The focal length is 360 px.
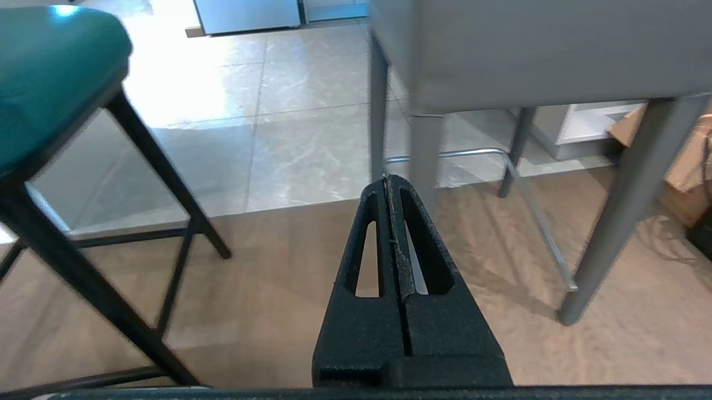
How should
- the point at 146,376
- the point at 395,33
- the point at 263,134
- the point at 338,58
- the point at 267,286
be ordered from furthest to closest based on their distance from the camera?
the point at 338,58 → the point at 263,134 → the point at 267,286 → the point at 146,376 → the point at 395,33

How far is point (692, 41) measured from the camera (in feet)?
1.246

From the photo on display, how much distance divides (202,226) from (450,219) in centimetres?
64.2

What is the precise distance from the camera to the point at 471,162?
1.184 metres

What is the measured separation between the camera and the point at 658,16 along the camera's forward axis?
0.359 m

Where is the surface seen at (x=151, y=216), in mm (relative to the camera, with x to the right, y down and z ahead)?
(-607, 42, 1053)

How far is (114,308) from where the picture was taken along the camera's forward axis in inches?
19.48

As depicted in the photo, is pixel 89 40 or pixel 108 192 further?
pixel 108 192

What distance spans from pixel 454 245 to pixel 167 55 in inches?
76.55

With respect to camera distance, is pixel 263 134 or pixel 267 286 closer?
pixel 267 286

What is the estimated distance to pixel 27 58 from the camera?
37.6cm

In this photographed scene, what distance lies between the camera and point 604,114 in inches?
45.71

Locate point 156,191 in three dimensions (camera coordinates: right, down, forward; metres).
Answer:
(-0.638, -0.036, 1.136)

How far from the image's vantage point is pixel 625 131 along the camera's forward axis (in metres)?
1.023

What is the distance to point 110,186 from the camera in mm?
1163

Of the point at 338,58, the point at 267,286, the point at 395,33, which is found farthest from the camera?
the point at 338,58

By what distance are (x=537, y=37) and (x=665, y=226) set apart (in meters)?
0.905

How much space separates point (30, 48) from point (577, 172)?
50.93 inches

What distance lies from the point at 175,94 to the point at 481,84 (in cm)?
163.6

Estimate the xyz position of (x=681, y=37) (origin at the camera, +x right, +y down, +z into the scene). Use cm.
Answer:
(34.1, -17.4, 37.6)

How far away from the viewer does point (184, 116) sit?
1491 millimetres

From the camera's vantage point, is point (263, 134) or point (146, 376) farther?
point (263, 134)

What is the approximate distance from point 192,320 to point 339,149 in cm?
72.1
